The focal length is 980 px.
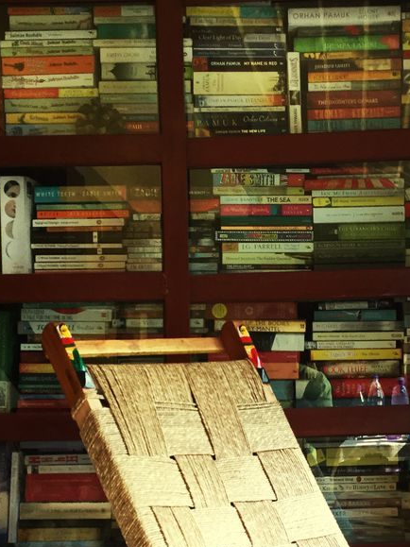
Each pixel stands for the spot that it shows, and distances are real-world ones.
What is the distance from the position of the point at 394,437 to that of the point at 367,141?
0.69 metres

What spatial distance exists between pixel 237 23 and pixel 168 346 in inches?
32.2

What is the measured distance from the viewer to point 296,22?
7.64 ft

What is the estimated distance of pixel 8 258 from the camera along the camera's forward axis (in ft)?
7.62

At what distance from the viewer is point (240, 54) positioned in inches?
91.9

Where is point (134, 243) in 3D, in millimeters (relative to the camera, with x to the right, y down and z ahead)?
(-164, -68, 2313)

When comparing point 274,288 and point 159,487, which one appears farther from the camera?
point 274,288

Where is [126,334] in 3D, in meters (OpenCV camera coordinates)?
(-0.19, 0.15, 2.30)

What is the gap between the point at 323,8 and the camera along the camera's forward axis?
91.6 inches

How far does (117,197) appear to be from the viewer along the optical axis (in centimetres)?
233

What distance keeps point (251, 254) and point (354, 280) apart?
0.82 feet

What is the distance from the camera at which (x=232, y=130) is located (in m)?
2.32

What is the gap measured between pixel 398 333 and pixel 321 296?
0.21 metres

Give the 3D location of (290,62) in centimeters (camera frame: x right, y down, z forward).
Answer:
(20, -49, 233)

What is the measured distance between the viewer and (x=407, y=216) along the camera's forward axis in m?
2.30

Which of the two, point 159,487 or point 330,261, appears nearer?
point 159,487

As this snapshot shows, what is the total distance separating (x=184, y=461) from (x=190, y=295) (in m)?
0.56

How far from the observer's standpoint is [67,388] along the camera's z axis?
183 cm

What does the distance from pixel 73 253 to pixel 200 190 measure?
0.33 meters

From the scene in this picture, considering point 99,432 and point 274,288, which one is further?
point 274,288

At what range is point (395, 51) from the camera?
232 centimetres
